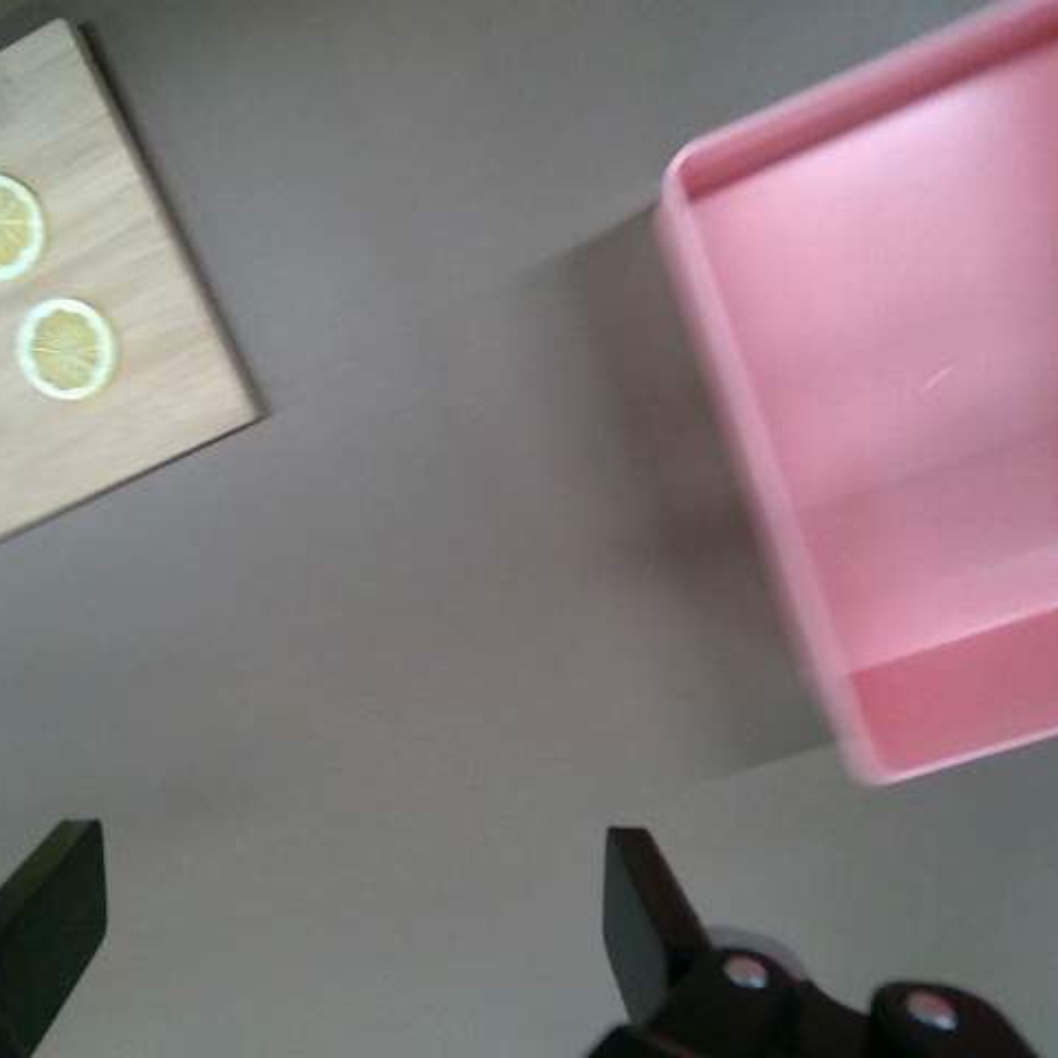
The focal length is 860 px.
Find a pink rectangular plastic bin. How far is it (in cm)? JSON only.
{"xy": [889, 243], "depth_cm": 45.6}
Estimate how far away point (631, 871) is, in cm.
13.0
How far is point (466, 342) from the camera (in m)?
0.492
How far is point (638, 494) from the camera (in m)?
0.503
